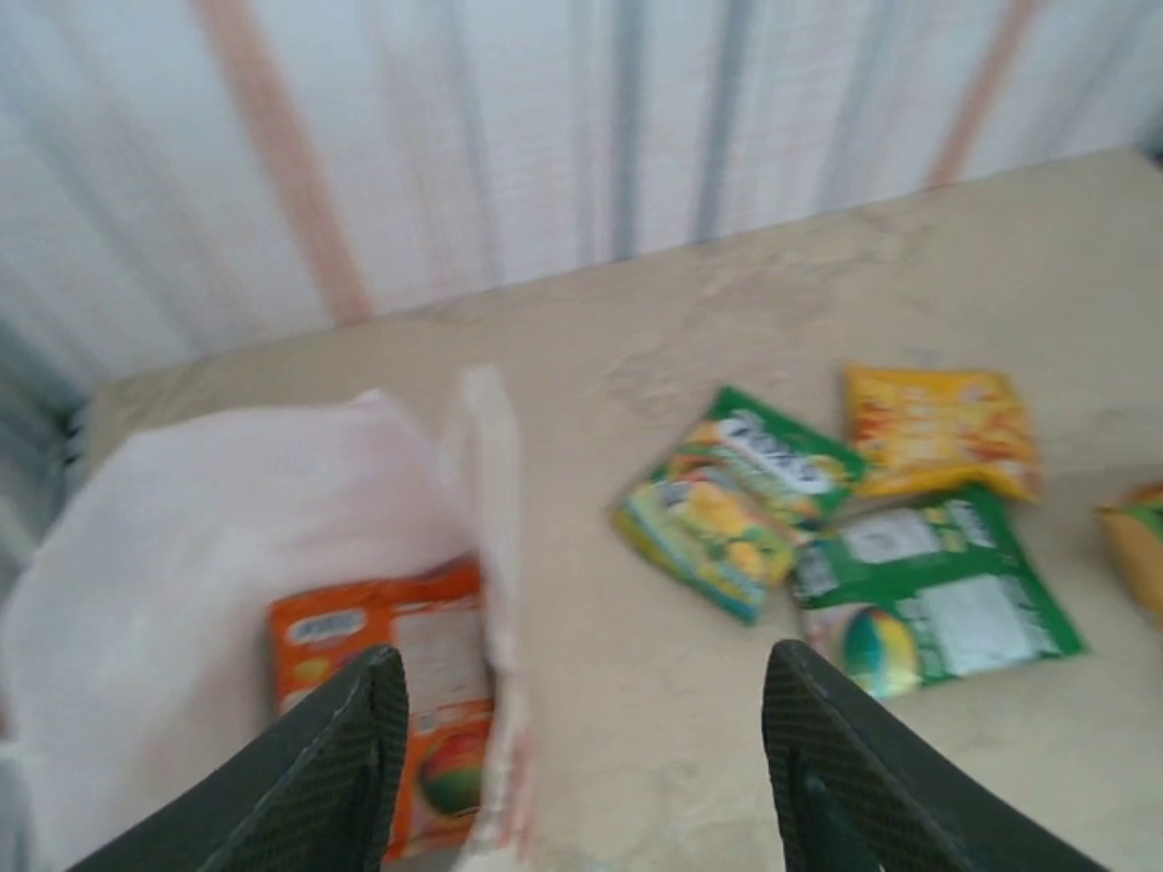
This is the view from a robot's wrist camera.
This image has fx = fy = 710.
Am I right that the green snack packet at (918, 594) is wider than 30 cm?
Nope.
